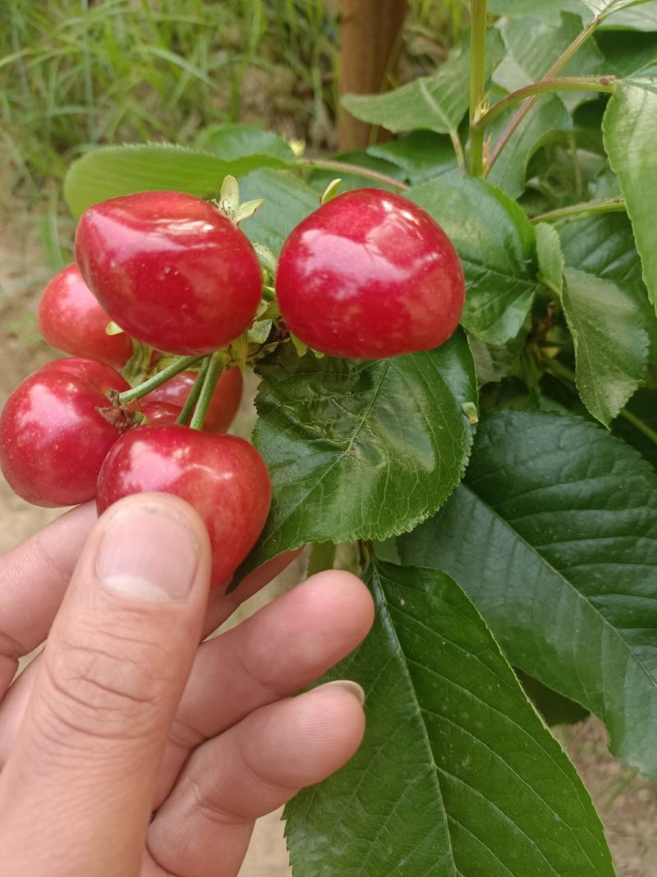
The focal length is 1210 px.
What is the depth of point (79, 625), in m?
0.17
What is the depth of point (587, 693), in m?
0.20
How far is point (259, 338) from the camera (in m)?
0.18
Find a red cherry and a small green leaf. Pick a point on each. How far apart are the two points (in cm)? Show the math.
Red cherry: pixel (370, 278), depth ≈ 16.0 cm
Small green leaf: pixel (360, 443), depth ≈ 18.7 cm
Gap across the image ≈ 2.2 cm
Depth gap = 18.7 - 16.0 = 2.7 cm
Straight-line distance = √(gap across the image² + depth gap²) = √(2.2² + 2.7²) = 3.5 cm
